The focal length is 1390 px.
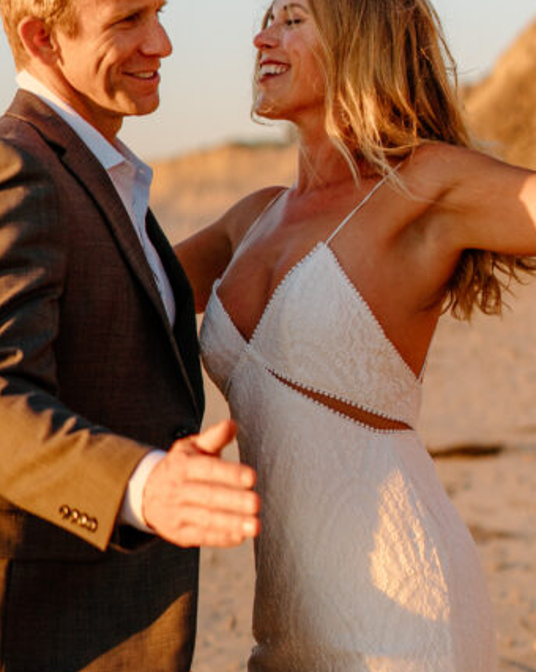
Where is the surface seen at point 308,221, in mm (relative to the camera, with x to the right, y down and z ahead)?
(90, -255, 3105)

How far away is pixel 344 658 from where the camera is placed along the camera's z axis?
2.76 meters

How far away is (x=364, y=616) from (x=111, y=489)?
34.3 inches

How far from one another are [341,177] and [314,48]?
0.96 feet

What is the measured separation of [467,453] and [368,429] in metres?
7.39

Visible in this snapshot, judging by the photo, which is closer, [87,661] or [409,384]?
[87,661]

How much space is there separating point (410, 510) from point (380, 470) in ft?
0.33

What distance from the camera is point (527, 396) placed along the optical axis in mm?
12319

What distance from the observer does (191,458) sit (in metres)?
2.00

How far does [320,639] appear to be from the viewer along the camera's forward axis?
2774mm

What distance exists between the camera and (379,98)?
301 centimetres

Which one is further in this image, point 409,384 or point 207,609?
point 207,609

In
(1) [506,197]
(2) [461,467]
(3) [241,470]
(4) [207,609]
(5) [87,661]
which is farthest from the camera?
(2) [461,467]

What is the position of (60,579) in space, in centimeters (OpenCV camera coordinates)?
(-35, 42, 241)

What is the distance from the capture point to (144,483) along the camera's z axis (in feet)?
6.70

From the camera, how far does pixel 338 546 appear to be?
9.12 feet

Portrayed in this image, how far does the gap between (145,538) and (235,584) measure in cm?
552

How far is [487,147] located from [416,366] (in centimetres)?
63

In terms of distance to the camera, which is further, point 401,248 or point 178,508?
point 401,248

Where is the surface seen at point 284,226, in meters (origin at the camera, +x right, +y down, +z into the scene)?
(0.04, -0.25, 3.19)

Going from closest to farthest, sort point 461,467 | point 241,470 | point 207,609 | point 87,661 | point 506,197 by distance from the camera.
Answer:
point 241,470, point 87,661, point 506,197, point 207,609, point 461,467

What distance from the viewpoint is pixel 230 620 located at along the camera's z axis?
22.8 feet

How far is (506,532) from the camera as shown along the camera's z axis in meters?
8.05
